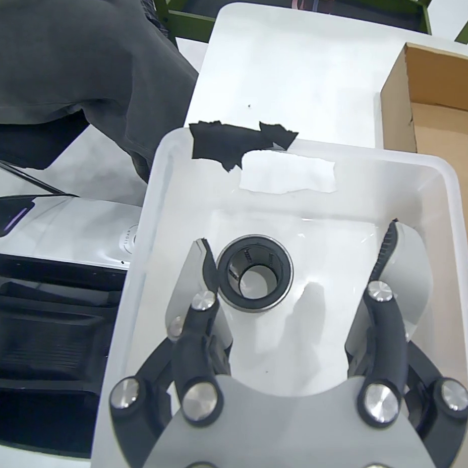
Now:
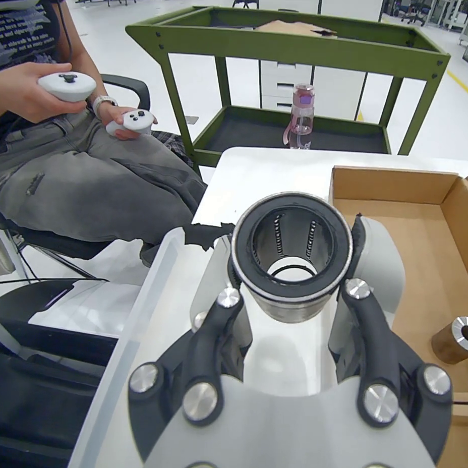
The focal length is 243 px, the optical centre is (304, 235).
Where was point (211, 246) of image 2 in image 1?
[237, 165]
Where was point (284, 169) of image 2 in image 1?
[313, 46]
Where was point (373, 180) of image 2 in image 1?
[451, 76]
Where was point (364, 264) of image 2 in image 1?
moved
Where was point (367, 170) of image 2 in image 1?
[450, 58]
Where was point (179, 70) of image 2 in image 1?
out of view
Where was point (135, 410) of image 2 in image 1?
on the gripper
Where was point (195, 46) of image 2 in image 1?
out of view
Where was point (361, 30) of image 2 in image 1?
out of view
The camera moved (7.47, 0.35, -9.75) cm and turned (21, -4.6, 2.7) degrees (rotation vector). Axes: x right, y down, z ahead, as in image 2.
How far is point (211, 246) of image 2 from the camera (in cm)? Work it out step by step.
In image 1: (237, 165)
Lens distortion: small
Without the rotation = (237, 165) rotated by (-21, 4.6, -2.7) degrees = (259, 259)
Disparity in x = 259 - 211 = 48 px
Pixels from centre = 259 - 304 = -45 px
Depth = (focal length * move right - pixels from centre * move ahead) / disparity = (243 * 7.47 - (-45) * (-9.75)) / 48 = (1815.21 - 438.75) / 48 = 1376.46 / 48 = 28.7 cm
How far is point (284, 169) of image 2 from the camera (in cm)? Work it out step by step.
In image 1: (313, 46)
Lens distortion: too large to triangulate
Depth by eye ~ 50.1 cm
